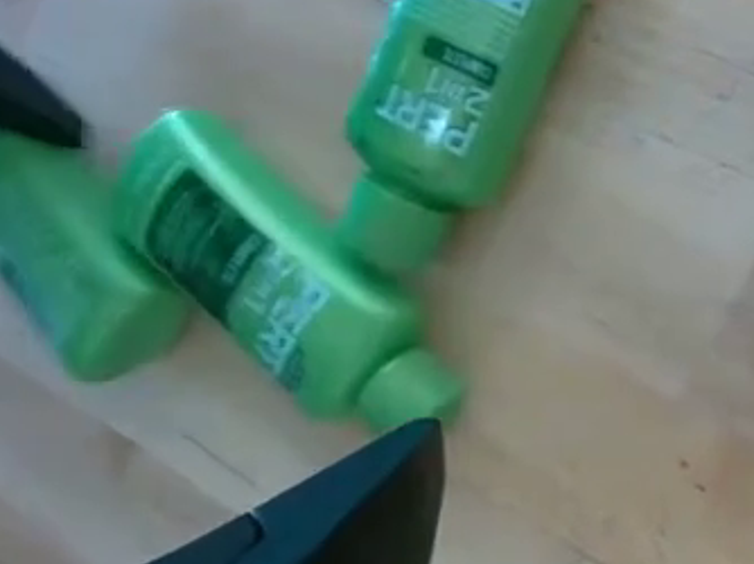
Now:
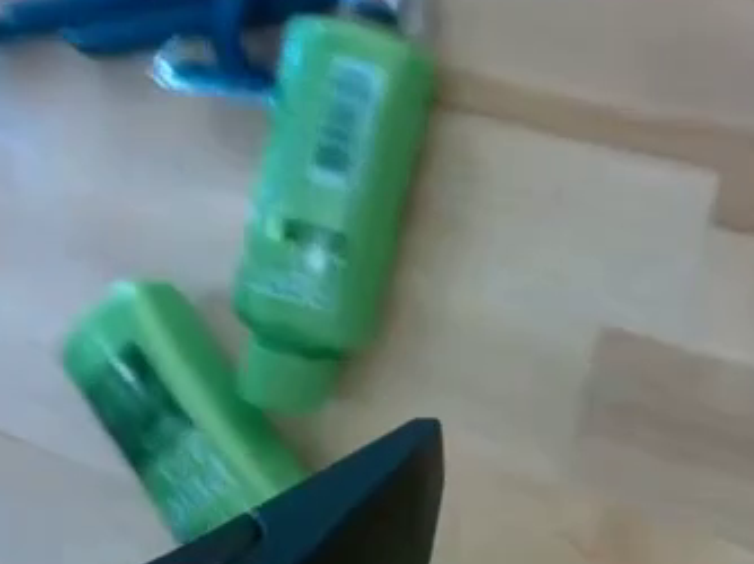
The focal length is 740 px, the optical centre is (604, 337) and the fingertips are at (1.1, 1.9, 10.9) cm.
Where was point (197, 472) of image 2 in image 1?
[292, 295]
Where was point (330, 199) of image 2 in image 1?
[490, 19]
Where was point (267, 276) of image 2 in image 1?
[396, 99]
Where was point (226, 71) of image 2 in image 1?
out of view
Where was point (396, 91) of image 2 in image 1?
out of view
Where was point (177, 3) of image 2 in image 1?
out of view
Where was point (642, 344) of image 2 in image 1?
out of view
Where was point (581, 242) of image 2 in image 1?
out of view
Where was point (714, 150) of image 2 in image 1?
out of view
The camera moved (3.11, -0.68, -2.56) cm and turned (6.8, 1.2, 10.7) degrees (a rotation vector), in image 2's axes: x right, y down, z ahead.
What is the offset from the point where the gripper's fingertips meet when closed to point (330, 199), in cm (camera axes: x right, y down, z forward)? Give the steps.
Same point in image 1: (490, 19)
Lens distortion: small
Without the rotation = (490, 19) rotated by (-6.8, -1.2, -10.7) degrees = (432, 144)
Shift in x = 432 − 330 = 102 px
Pixels from centre = 432 − 604 = -172 px
Depth = (focal length × move right − pixels from centre × move ahead) / shift = (740 × 3.11 − (-172) × (-2.56)) / 102 = (2301.4 − 440.32) / 102 = 1861.08 / 102 = 18.2 cm
Right of the camera = (x − centre x) × depth / focal length = (330 − 604) × 18.2 / 740 = -6.7 cm
Down from the camera = (y − centre y) × depth / focal length = (199 − 337) × 18.2 / 740 = -3.4 cm
Offset = (right, down, depth) − fingertips = (-6.7, -3.4, 18.2) − (1.1, 1.9, 10.9) = (-7.8, -5.3, 7.3) cm
Is that point where the fingertips would close? no
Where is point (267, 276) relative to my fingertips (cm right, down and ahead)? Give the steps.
Same point in image 1: (396, 99)
Lens distortion: small
Without the rotation = (396, 99) rotated by (-6.8, -1.2, -10.7) degrees = (353, 234)
Shift in x = 353 − 267 = 86 px
Pixels from centre = 353 − 604 = -251 px
Depth = (focal length × move right − pixels from centre × move ahead) / shift = (740 × 3.11 − (-251) × (-2.56)) / 86 = (2301.4 − 642.56) / 86 = 1658.84 / 86 = 19.3 cm
Right of the camera = (x − centre x) × depth / focal length = (267 − 604) × 19.3 / 740 = -8.8 cm
Down from the camera = (y − centre y) × depth / focal length = (276 − 337) × 19.3 / 740 = -1.6 cm
Offset = (right, down, depth) − fingertips = (-8.8, -1.6, 19.3) − (1.1, 1.9, 10.9) = (-9.9, -3.5, 8.4) cm
Is that point where the fingertips would close? no
